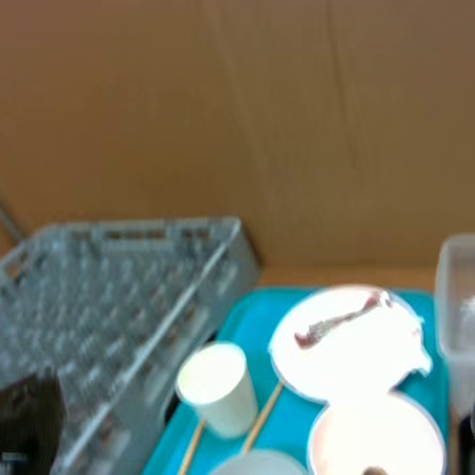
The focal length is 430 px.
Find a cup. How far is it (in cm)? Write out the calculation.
Location: (213, 376)
Endpoints: (204, 348), (227, 437)
Span in the image = sqrt((227 - 204)^2 + (437 - 348)^2) = 92 px
True span ≈ 10.0 cm
Depth = focal length * true span / span in the image = 430 * 10.0 / 92 = 46.7 cm
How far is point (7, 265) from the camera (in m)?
0.83
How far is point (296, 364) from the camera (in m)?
0.54
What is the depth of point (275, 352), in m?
0.55
